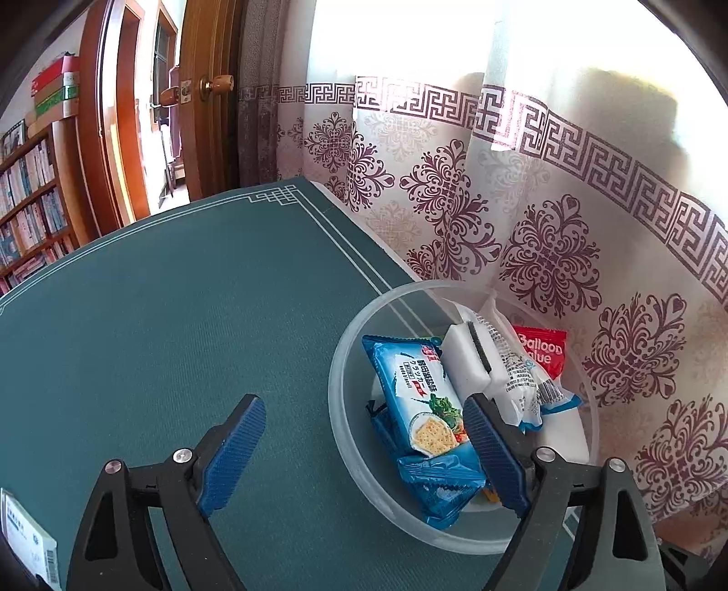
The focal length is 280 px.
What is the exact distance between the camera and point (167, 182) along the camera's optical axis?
89.48 inches

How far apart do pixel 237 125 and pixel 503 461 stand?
1.011 metres

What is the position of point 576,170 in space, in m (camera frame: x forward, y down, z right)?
(0.174, -0.136, 0.191)

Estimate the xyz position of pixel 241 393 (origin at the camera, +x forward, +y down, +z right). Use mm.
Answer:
(188, 54, -92)

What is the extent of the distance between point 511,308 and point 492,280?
0.034 m

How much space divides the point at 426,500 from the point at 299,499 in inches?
3.04

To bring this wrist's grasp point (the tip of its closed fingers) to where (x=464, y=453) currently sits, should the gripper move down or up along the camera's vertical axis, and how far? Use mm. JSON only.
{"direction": "down", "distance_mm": 40}

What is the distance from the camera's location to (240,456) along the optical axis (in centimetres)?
8.5

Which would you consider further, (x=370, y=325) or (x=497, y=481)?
(x=370, y=325)

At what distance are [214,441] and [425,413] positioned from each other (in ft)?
0.362

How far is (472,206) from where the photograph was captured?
20.9 centimetres

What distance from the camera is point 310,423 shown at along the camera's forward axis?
182 millimetres

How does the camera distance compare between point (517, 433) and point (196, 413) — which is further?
point (196, 413)

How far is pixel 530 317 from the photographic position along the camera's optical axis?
0.239 meters

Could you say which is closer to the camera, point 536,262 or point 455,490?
point 455,490

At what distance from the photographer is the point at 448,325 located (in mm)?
260

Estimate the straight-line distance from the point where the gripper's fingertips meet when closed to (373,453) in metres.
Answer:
0.053

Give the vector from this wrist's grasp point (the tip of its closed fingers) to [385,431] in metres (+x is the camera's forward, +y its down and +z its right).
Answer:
(0.030, 0.033, 0.012)

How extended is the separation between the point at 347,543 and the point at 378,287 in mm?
228

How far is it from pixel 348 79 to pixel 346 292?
48.4cm

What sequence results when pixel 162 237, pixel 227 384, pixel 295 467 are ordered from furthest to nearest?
1. pixel 162 237
2. pixel 227 384
3. pixel 295 467

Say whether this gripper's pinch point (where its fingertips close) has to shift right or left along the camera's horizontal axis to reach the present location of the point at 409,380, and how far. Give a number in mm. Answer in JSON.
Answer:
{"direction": "right", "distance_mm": 26}

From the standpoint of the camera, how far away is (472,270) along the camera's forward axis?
0.245 meters

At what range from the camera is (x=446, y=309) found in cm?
25.7

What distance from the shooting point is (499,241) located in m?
0.221

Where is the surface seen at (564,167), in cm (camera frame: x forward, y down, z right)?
(18.0, -14.0, 18.2)

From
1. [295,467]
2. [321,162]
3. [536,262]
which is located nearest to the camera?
[295,467]
